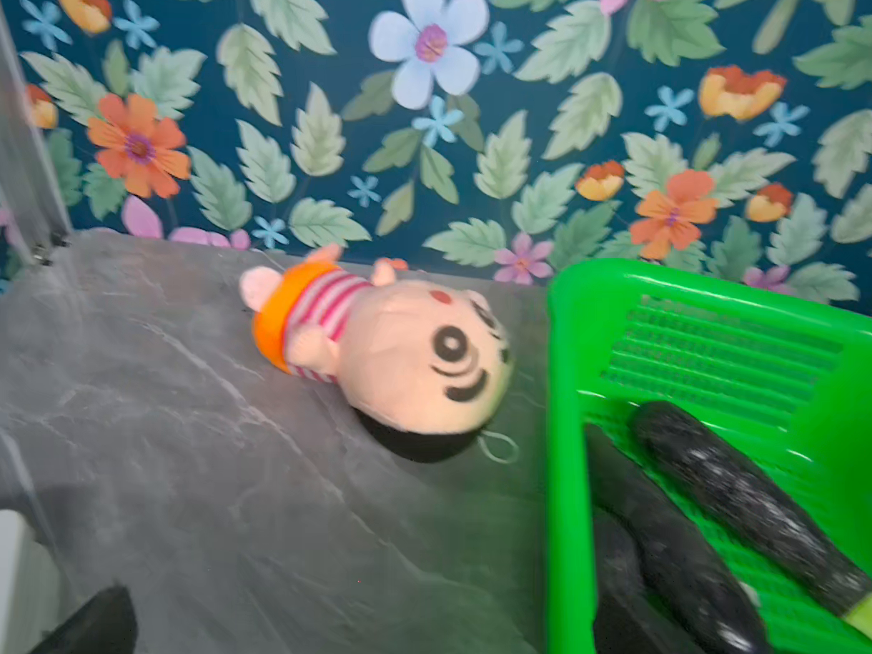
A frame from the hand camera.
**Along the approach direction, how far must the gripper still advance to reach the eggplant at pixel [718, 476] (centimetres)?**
16 centimetres forward.

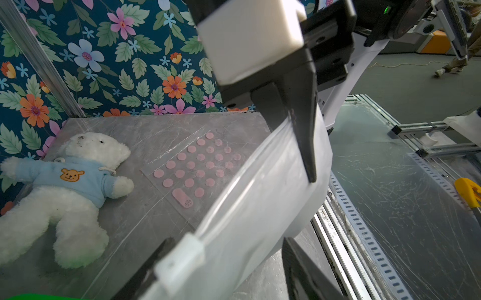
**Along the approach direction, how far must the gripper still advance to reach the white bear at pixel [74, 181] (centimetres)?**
22 centimetres forward.

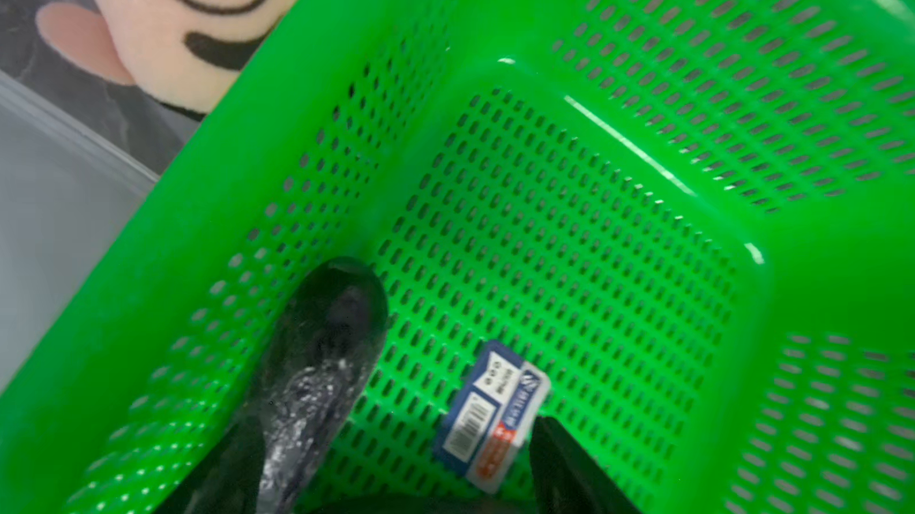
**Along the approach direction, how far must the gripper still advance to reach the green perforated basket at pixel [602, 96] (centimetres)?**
13 centimetres forward.

